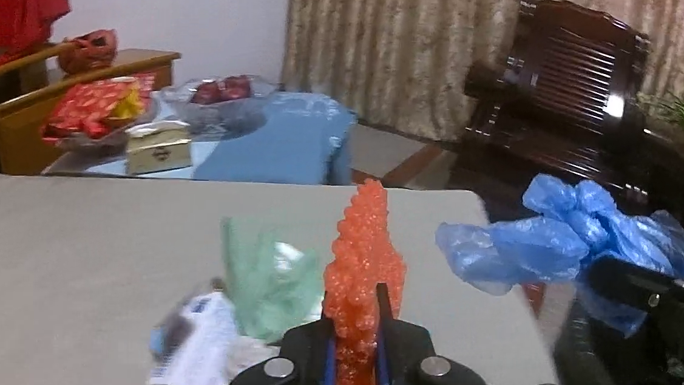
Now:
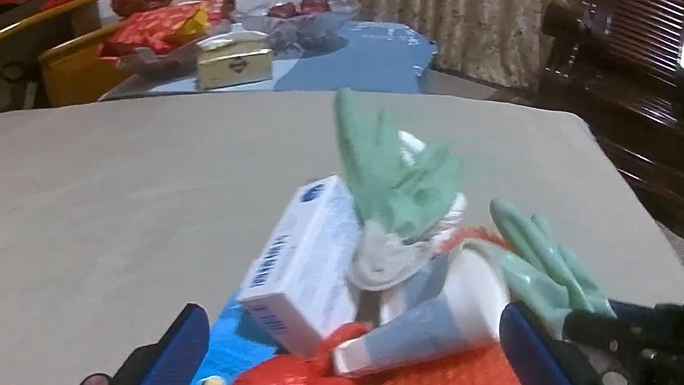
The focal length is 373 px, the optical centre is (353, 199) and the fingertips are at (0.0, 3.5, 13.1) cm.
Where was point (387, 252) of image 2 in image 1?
[252, 354]
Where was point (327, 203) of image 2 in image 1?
[211, 314]
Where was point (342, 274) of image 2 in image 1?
[219, 369]
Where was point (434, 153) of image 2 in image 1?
[307, 261]
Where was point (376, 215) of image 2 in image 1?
[248, 323]
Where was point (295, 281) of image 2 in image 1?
[181, 378]
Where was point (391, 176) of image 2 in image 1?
[262, 290]
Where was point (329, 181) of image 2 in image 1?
[215, 296]
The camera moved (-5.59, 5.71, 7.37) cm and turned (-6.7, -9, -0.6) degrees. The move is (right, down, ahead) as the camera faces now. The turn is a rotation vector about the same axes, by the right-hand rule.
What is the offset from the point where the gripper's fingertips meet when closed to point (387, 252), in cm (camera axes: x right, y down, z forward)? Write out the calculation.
In image 1: (252, 354)
Lens distortion: too large to triangulate
Depth by eye: about 21.8 cm
Right of the camera = (x - centre x) * depth / focal length = (387 - 353) * 21.8 / 373 = 2.0 cm
Down from the camera = (y - centre y) * depth / focal length = (252 - 199) * 21.8 / 373 = 3.1 cm
From the fingertips = (right, down, depth) - fingertips = (2.0, 3.1, 21.8) - (0.0, 3.5, 13.1) = (2.0, -0.4, 8.7) cm
If I closed now, would that point be between the fingertips? no
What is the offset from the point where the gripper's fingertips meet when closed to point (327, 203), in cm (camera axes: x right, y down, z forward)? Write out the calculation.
In image 1: (211, 314)
Lens distortion: too large to triangulate
Depth by eye: about 22.2 cm
Right of the camera = (x - centre x) * depth / focal length = (327 - 353) * 22.2 / 373 = -1.5 cm
Down from the camera = (y - centre y) * depth / focal length = (203 - 199) * 22.2 / 373 = 0.2 cm
From the fingertips = (right, down, depth) - fingertips = (-1.5, 0.2, 22.2) - (0.0, 3.5, 13.1) = (-1.5, -3.3, 9.1) cm
If I closed now, would that point be between the fingertips? no
